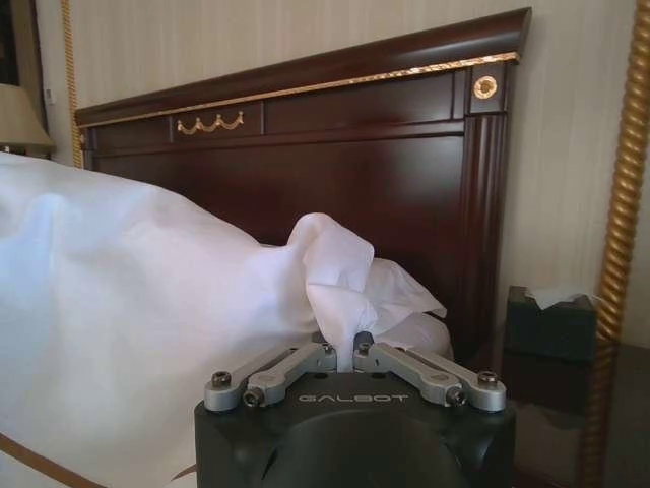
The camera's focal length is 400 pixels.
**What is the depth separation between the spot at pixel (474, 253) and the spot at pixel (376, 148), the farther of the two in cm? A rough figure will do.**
14 cm

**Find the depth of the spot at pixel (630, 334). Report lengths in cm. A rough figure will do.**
81 cm

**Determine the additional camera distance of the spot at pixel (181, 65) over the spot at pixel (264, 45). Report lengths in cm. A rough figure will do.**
26 cm

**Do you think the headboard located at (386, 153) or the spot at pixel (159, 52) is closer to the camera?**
The headboard located at (386, 153)

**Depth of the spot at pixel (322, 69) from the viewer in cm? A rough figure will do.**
105 cm

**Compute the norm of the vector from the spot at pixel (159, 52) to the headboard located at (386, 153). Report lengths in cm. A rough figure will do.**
112 cm

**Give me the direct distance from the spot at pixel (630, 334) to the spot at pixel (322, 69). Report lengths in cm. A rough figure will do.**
94 cm

